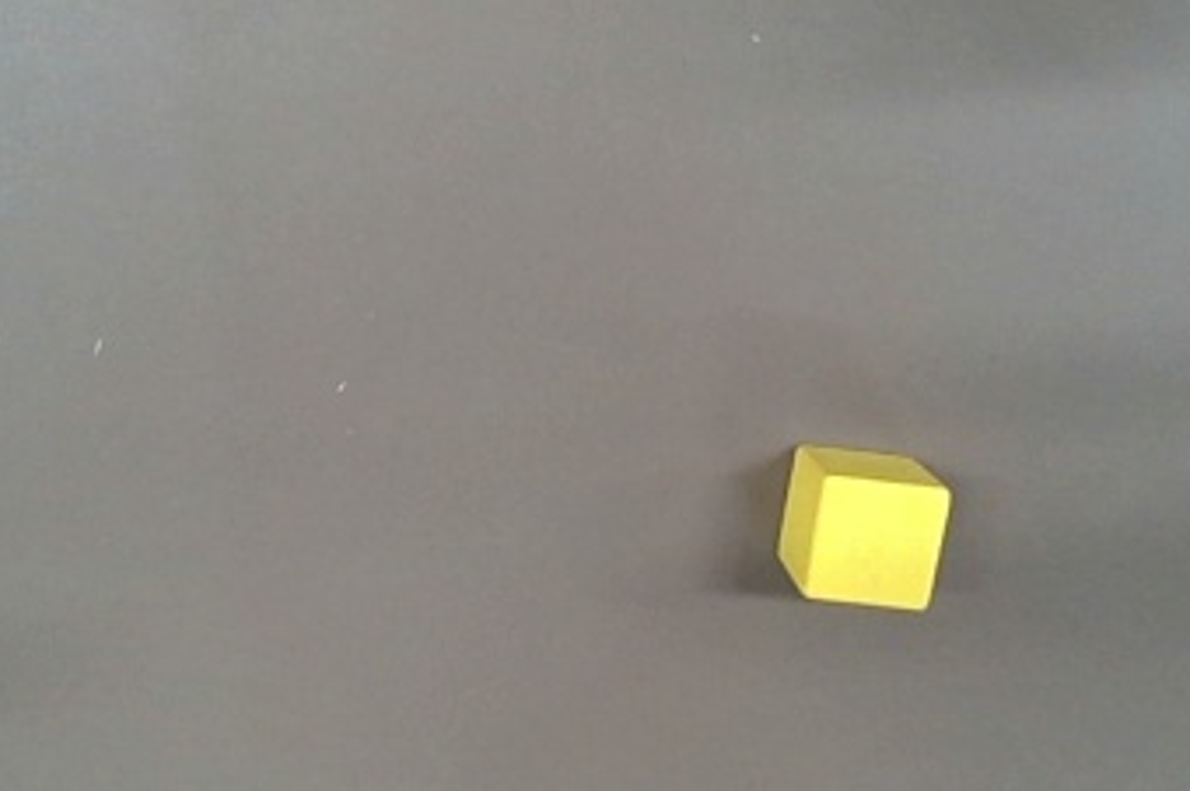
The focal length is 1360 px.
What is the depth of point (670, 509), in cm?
56.5
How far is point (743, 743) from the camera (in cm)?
59.0
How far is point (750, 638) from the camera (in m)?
0.578
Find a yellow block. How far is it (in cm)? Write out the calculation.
Location: (862, 519)
Edge pixels: (857, 601), (873, 451)
Size in pixels = √((873 − 857)² + (601 − 451)²) = 151 px
Real size ≈ 6.1 cm
Distance from the camera = focal length × real size / size in pixels = 1360 × 6.1 / 151 = 54.9 cm
